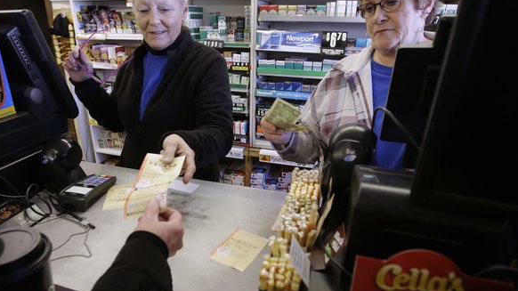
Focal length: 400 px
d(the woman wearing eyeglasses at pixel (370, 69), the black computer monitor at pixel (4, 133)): 76.9 cm
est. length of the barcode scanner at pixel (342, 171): 17.7 cm
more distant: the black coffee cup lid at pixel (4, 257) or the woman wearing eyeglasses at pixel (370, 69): The woman wearing eyeglasses
